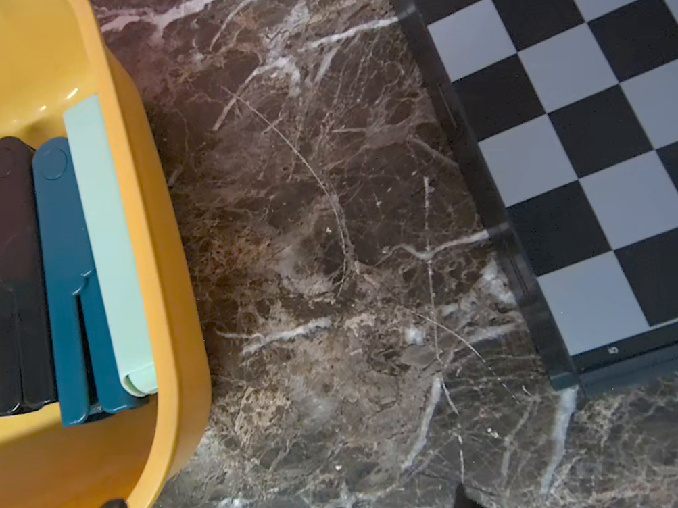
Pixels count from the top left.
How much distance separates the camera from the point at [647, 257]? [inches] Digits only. 7.0
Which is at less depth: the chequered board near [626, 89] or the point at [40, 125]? chequered board near [626, 89]
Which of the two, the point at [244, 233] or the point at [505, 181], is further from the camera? point at [244, 233]
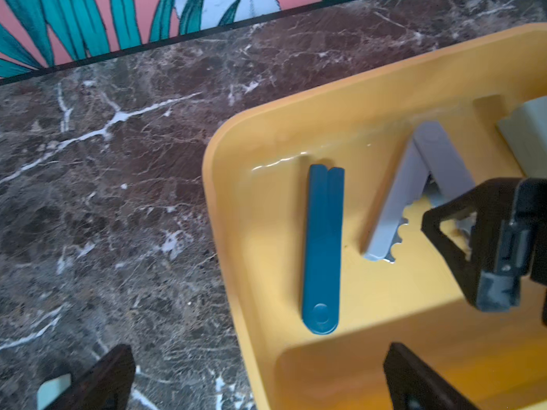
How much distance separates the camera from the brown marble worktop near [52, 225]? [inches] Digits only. 10.6
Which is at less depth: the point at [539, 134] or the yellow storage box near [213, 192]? yellow storage box near [213, 192]
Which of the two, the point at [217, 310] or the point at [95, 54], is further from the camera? point at [95, 54]
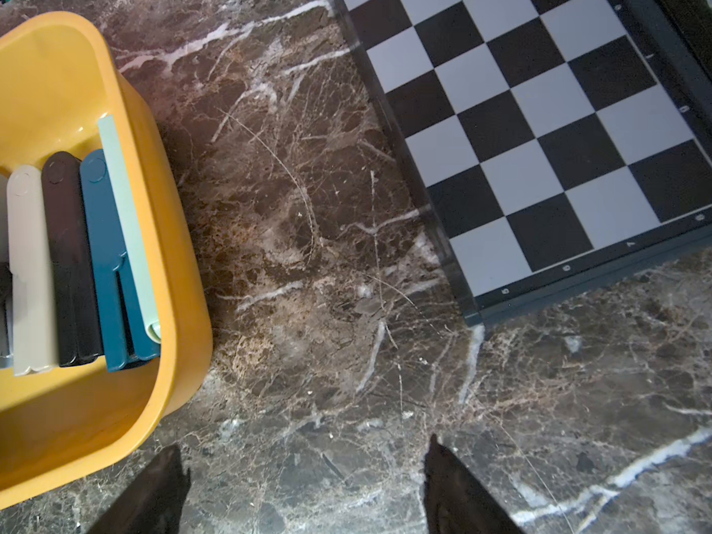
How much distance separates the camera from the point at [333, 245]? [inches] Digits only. 8.8
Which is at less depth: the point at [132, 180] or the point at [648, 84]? point at [132, 180]
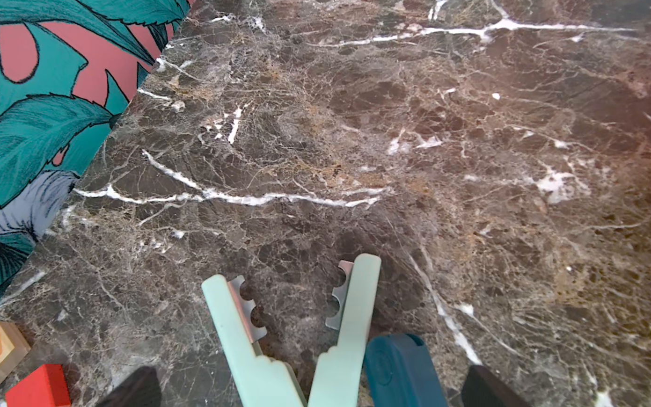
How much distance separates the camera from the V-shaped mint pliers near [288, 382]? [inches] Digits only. 7.0
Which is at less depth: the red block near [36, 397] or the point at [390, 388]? point at [390, 388]
